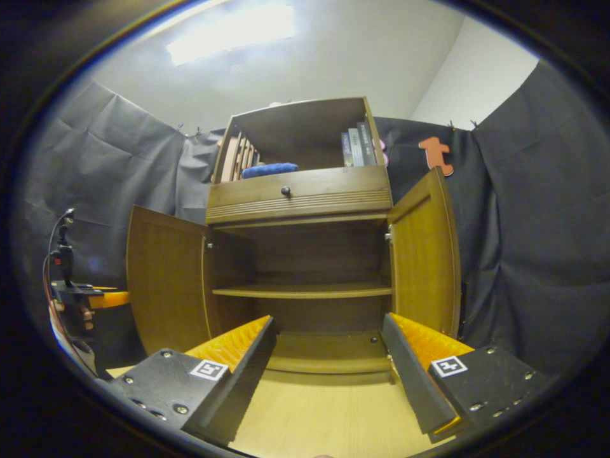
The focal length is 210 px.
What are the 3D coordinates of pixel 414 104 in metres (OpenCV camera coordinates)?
(1.330, -1.840, 1.858)

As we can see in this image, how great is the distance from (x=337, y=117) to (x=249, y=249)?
74.8cm

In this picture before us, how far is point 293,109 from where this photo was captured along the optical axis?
28.58 inches

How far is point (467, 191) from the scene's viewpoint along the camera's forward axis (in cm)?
80.7

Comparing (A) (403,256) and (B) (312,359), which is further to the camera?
(B) (312,359)

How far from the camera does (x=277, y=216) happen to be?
0.546 meters

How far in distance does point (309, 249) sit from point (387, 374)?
0.625 m

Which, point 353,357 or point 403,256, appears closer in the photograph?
point 403,256

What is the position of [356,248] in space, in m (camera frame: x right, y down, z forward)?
(0.210, 0.092, 0.812)

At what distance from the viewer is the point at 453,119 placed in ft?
3.818

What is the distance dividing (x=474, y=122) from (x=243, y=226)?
161.9cm

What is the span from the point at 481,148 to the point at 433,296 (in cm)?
123.1

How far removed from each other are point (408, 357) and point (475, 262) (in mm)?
1006

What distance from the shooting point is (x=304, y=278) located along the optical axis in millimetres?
830

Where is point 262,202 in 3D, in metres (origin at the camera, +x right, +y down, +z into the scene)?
(-0.123, -0.083, 0.563)

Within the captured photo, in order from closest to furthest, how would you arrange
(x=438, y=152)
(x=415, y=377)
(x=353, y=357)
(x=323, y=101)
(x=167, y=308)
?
1. (x=415, y=377)
2. (x=167, y=308)
3. (x=353, y=357)
4. (x=323, y=101)
5. (x=438, y=152)

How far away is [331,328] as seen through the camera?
0.782m

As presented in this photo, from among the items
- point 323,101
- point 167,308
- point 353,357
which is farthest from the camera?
point 323,101

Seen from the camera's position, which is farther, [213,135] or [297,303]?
[213,135]

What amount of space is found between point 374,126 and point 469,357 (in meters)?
0.742

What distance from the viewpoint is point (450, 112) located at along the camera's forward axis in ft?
3.916

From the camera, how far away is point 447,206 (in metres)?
0.210

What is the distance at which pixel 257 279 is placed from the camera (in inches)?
33.80
